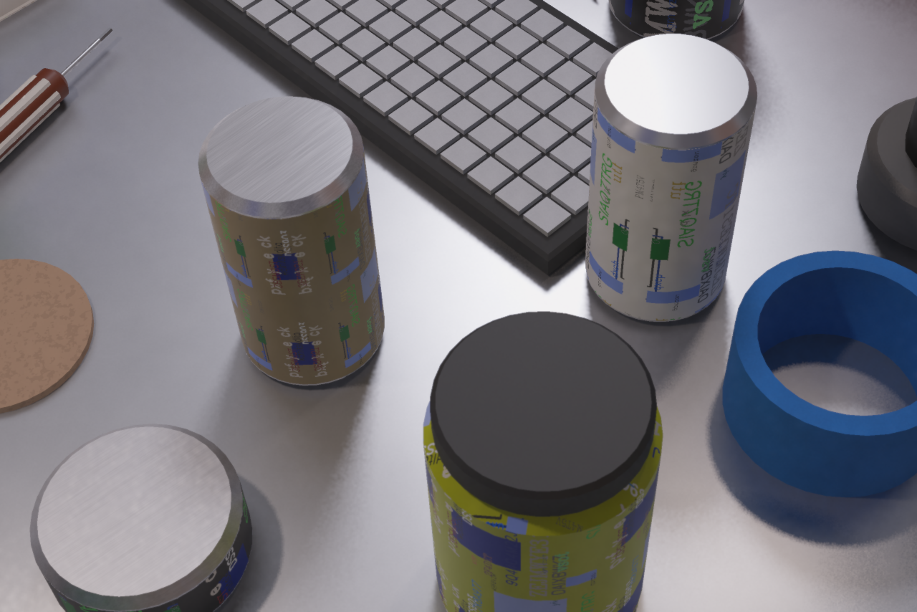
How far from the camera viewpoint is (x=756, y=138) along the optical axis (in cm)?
74.3

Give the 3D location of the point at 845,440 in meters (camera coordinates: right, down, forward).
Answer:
(0.153, 0.053, 0.581)

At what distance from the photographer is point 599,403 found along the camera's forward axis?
493mm

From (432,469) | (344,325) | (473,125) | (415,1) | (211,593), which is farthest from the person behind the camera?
(415,1)

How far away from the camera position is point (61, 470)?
59.5 centimetres

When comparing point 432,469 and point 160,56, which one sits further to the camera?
point 160,56

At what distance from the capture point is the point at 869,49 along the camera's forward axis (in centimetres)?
78.0

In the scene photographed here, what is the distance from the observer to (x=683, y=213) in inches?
24.03

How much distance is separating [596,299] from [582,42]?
0.517 feet

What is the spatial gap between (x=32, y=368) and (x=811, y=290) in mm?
350

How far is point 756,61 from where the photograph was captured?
77.7 cm

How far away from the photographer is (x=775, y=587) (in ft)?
1.939

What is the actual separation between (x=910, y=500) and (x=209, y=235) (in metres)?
0.347

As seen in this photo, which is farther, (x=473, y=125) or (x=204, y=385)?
(x=473, y=125)

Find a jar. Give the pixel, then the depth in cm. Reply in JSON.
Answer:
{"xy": [541, 467], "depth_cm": 47.9}

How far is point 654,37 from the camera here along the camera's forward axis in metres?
0.613

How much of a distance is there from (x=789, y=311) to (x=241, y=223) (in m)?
0.245

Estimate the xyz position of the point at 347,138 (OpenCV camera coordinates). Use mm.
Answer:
(-44, -66, 583)
